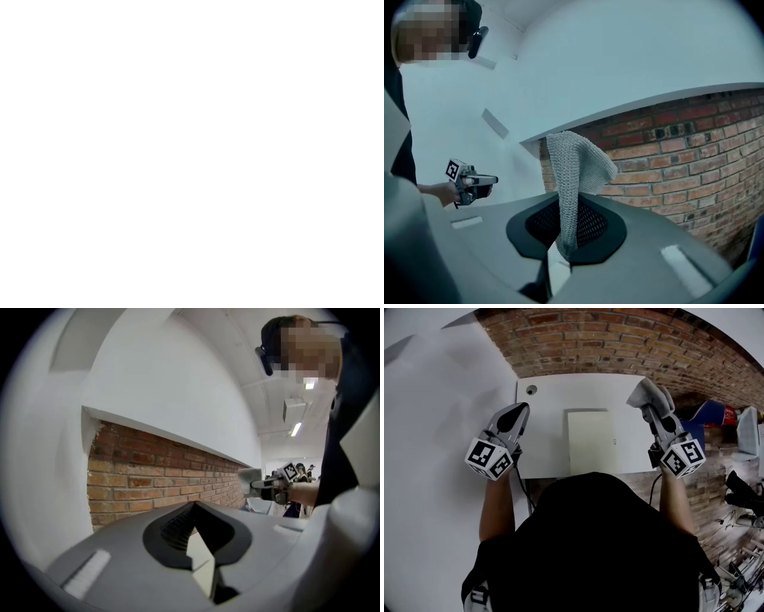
<question>Measure the straight-line distance from the grey knitted cloth seen at (x=575, y=177) to point (x=557, y=90). I need it in cm. Roughly is fine. Number only.</question>
<answer>46</answer>
<question>Say the depth of point (x=577, y=169). I need it in cm. Roughly is fine. Number only.</question>
<answer>8</answer>
<question>What's the camera's distance to point (x=569, y=76), in cm? Roughly is fine. Number only.</question>
<answer>37</answer>
